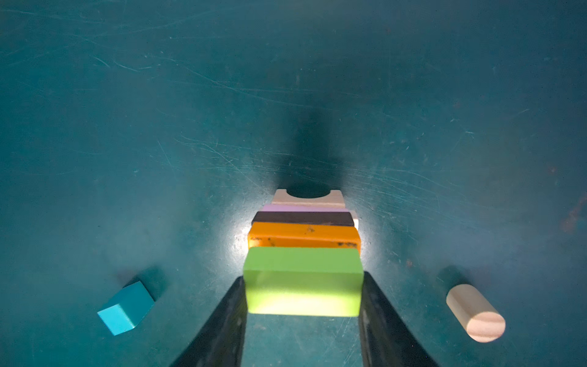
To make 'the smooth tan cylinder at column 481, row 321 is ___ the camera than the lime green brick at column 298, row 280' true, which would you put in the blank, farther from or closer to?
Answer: farther from
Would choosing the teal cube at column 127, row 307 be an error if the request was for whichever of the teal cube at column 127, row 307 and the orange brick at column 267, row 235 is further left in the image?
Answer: no
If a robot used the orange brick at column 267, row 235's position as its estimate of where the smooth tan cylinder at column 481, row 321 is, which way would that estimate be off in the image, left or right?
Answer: left
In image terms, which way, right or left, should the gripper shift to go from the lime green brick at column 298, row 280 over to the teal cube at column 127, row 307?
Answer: left
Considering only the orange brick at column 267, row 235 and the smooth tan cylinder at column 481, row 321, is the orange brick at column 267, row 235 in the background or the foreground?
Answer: the foreground
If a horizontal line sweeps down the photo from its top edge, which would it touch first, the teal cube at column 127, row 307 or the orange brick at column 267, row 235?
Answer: the orange brick
